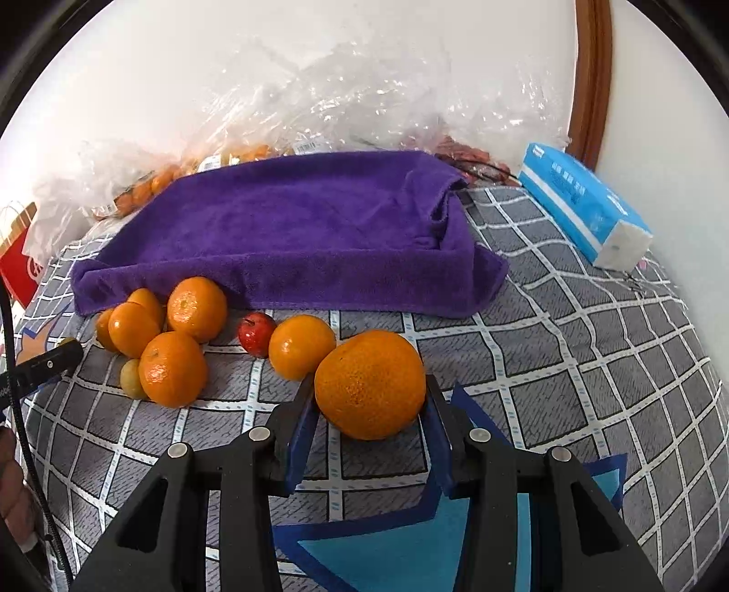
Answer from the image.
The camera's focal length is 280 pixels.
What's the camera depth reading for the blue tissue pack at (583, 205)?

Looking through the camera, the blue tissue pack at (583, 205) is about 7.3 in away.

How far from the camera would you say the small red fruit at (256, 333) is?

Looking through the camera, the small red fruit at (256, 333) is about 5.5 in away.

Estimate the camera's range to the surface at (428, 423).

The camera is separated from the surface at (428, 423) by 3.5 in.

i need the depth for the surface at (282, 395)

Relative to the camera, the surface at (282, 395) sits at a depth of 5.1 in.

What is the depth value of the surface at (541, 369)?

The picture puts the surface at (541, 369) at a depth of 5.0 in.

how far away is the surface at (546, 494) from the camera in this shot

The distance between the camera and the surface at (546, 494) comes out to 2.0 in.

